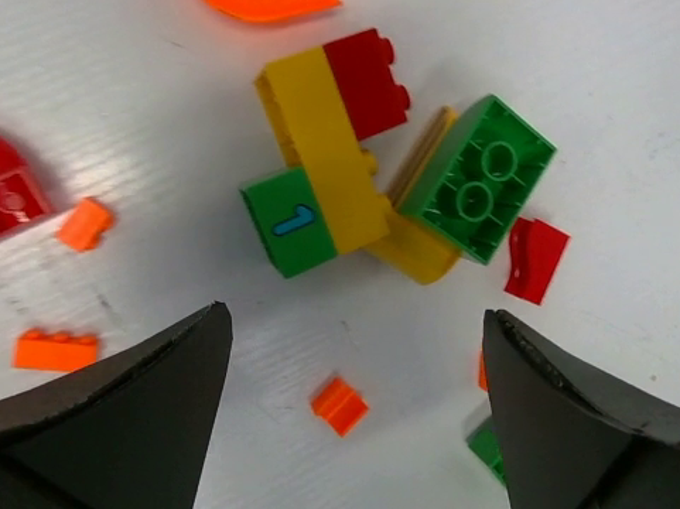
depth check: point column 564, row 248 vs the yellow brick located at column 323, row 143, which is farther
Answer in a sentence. It would be point column 564, row 248.
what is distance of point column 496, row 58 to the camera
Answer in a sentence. Its depth is about 21.8 cm.
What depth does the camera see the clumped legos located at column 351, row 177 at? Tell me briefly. 17.9 cm or so.
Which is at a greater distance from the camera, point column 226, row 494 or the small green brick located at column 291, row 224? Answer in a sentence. That would be point column 226, row 494.
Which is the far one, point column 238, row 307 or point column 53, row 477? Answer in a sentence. Point column 238, row 307 is the farther one.
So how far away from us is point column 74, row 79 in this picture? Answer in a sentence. I'd estimate 18.2 cm.
